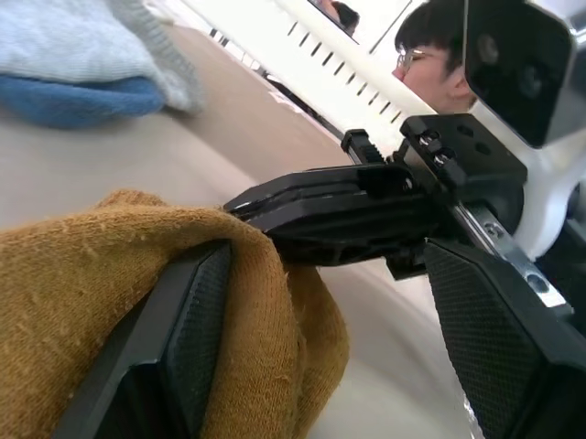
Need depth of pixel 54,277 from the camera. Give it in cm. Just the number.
6.2
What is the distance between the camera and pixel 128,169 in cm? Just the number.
15.9
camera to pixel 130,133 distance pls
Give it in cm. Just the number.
18.1
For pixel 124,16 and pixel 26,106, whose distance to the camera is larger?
pixel 124,16
